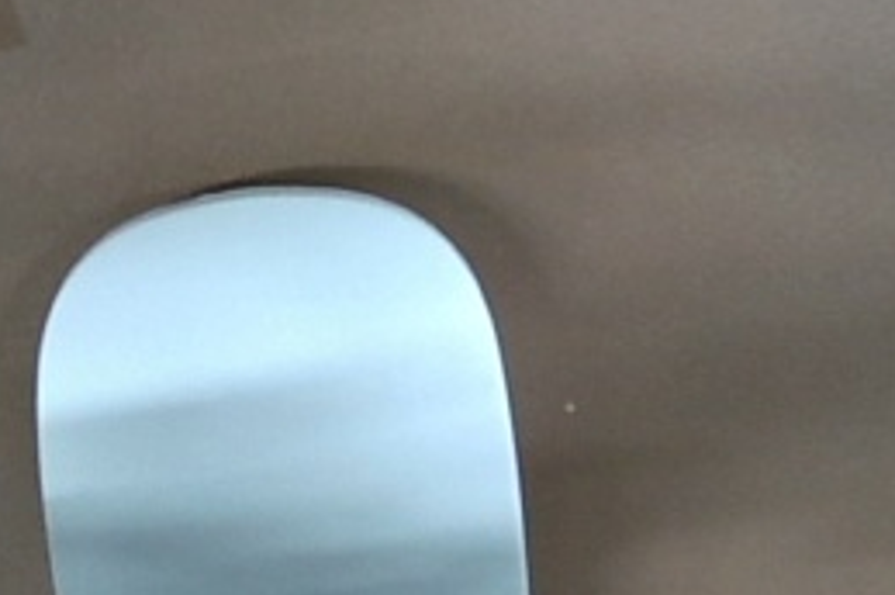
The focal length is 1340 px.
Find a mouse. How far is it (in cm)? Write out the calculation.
Pixel: (281, 479)
Edge pixels: (54, 584), (522, 537)
Size in pixels = sqrt((522 - 54)**2 + (584 - 537)**2) = 470 px
Physical size ~ 5.9 cm
Depth = focal length * physical size / size in pixels = 1340 * 5.9 / 470 = 16.8 cm
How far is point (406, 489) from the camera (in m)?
0.17
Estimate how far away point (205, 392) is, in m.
0.16
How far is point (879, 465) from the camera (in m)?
0.18
